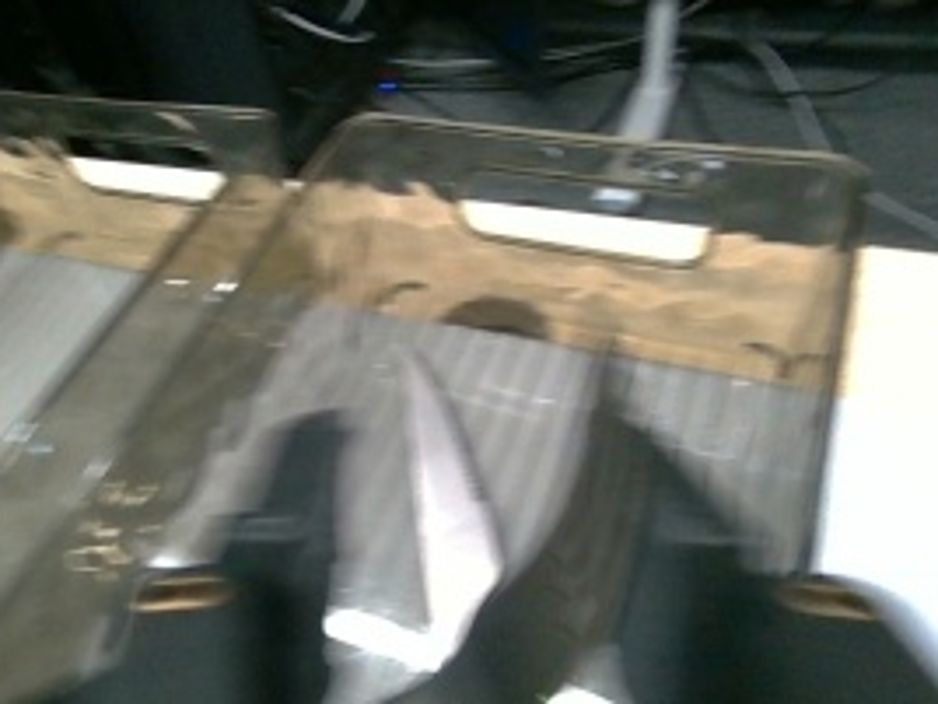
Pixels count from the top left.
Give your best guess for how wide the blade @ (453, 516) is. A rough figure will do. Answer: About 2 centimeters across.
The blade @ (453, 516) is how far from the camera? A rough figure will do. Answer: Around 24 centimeters.
